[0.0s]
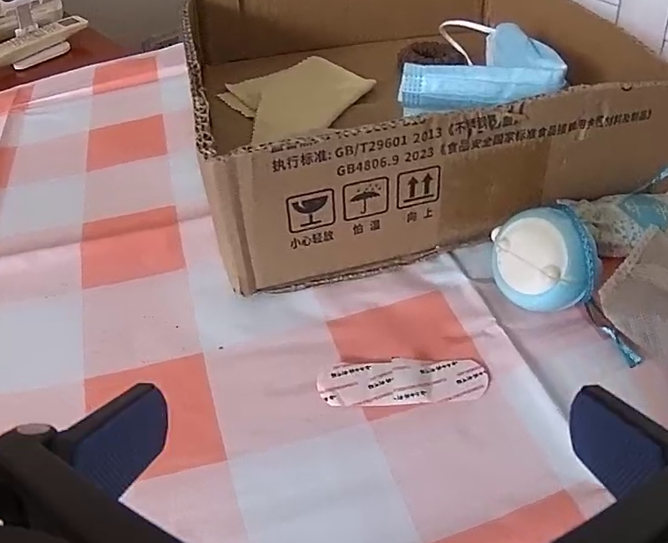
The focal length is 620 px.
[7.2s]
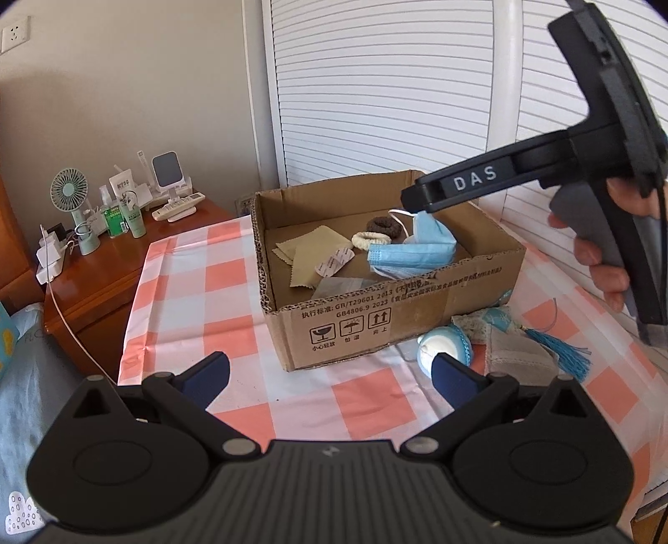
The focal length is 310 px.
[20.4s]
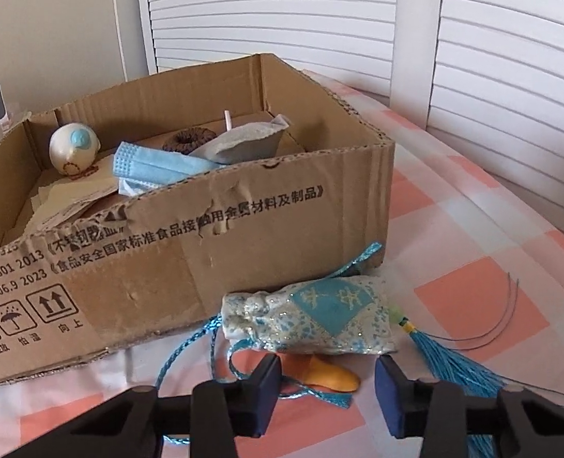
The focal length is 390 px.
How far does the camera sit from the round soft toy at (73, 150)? I'd say 27.9 cm.
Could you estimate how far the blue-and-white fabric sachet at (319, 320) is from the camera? Estimated at 15.6 cm.
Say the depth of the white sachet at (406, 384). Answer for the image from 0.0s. Somewhere near 24.4 cm.
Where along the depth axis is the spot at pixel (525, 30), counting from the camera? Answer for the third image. Somewhere near 25.9 cm.
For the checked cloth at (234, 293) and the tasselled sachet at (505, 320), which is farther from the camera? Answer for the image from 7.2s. the checked cloth
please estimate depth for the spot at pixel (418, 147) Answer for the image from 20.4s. 31.5 cm or so.
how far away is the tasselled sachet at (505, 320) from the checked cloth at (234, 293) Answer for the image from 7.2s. approx 30.0 cm
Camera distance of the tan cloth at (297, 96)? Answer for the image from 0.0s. Somewhere near 37.6 cm.
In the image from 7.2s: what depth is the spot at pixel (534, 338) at Around 26.7 cm.
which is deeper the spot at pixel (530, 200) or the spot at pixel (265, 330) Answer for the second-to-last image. The farther one is the spot at pixel (530, 200).
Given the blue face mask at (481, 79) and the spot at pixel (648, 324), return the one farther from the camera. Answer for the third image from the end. The blue face mask at (481, 79) is further away.
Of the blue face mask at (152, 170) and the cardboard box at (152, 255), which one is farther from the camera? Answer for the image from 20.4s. I think the blue face mask.
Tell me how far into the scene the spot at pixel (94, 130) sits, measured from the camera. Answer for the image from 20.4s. Estimated at 33.7 cm.
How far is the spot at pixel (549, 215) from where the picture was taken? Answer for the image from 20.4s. Close to 32.1 cm.
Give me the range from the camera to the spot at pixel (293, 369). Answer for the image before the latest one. The camera is 26.5 cm from the spot at pixel (293, 369).
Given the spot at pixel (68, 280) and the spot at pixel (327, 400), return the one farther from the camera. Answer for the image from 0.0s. The spot at pixel (68, 280), by depth.
